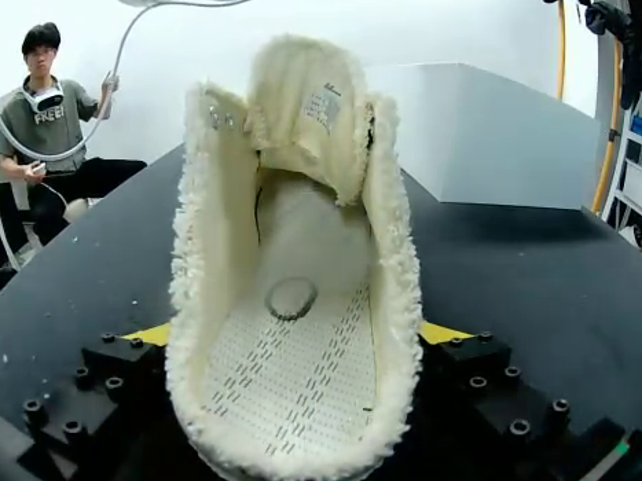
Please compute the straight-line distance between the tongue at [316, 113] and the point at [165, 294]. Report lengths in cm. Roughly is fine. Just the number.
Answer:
13
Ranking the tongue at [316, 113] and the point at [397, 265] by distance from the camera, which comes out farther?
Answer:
tongue at [316, 113]
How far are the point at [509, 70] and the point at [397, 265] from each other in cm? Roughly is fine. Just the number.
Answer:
178
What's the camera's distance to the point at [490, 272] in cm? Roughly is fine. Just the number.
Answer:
18
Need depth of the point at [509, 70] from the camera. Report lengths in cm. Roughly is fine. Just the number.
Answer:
117
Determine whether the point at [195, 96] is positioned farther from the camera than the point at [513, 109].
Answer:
no
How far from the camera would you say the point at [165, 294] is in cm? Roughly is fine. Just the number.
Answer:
14
